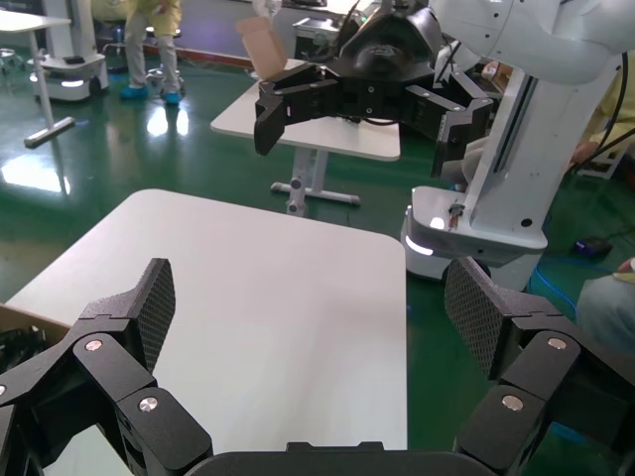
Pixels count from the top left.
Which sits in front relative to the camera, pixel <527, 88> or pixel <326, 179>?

Pixel <527, 88>.

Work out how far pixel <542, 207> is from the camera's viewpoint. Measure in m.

Approx. 1.86 m.

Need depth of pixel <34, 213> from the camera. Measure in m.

Approx. 2.01 m.

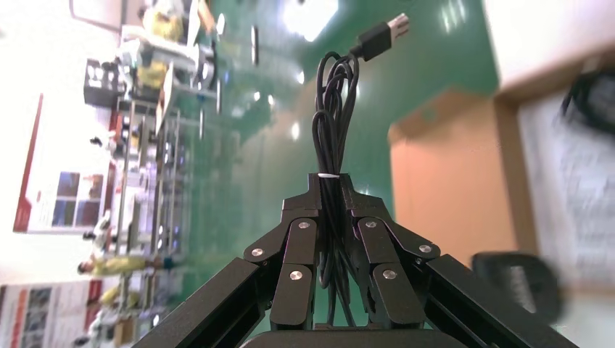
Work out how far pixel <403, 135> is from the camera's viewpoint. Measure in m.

Approx. 0.54 m.

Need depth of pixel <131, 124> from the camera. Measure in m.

Approx. 4.79 m.

